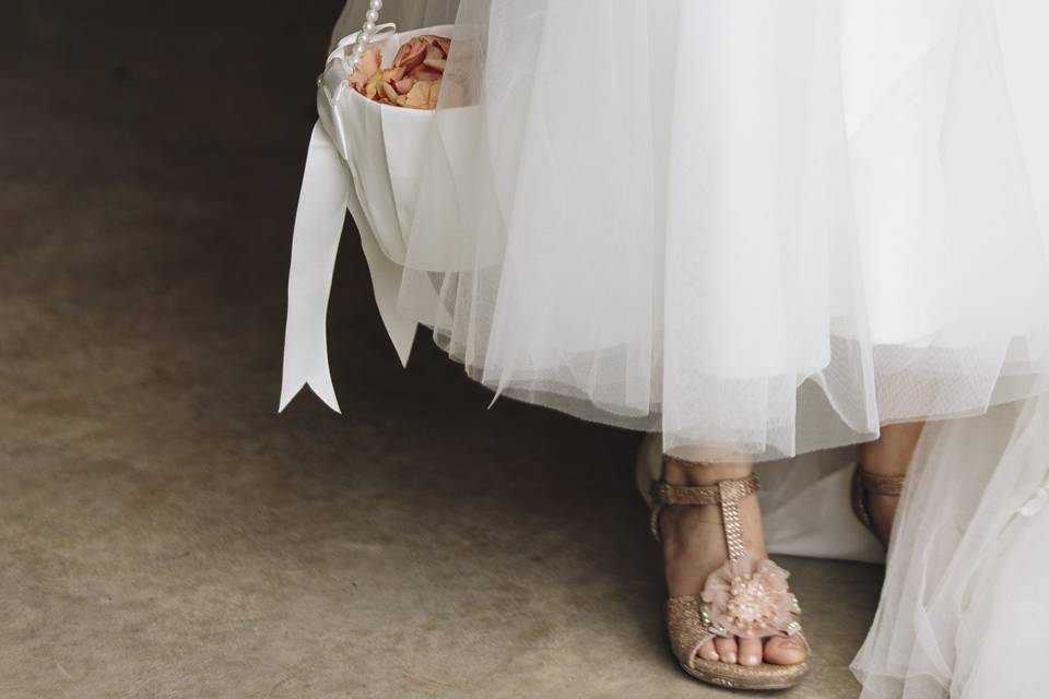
### What distance separates the ribbon tail at pixel <315, 271> from the camera? [m]
1.27 metres

### Jaw opening for the flower embellishment on sandal at pixel <750, 600>? [m]
0.06 metres

### Kindly provide the distance between the flower embellishment on sandal at pixel <750, 600> and the sandal ankle strap at pixel <707, 497>. [m]
0.07 metres

### From this photo, how wide is the gold glitter sandal at pixel <730, 594>? [m]
0.07 metres

### how far away is the gold glitter sandal at pixel <730, 594> from the camera in this shot
[m]
1.26 metres

